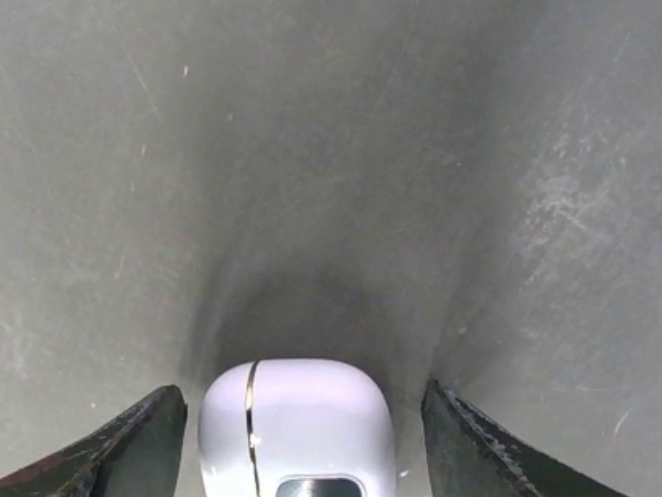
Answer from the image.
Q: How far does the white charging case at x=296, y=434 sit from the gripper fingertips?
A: about 1.8 cm
